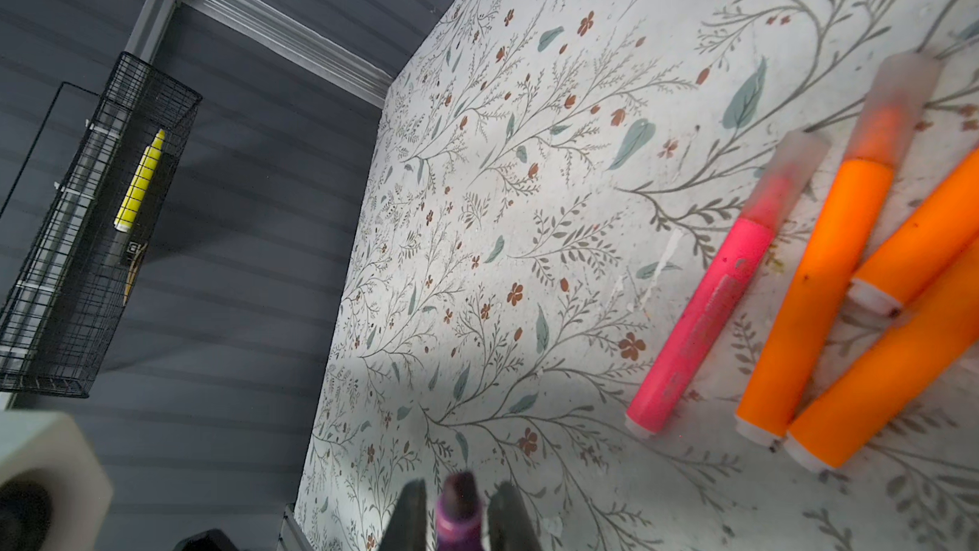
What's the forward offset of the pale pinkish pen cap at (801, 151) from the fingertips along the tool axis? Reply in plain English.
About 3.9 inches, forward only.

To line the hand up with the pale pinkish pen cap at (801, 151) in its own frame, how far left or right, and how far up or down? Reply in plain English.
Move the gripper 5.3 inches to the right and 2.2 inches up.

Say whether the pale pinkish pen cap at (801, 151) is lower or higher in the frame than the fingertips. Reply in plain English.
The pale pinkish pen cap at (801, 151) is higher in the frame.

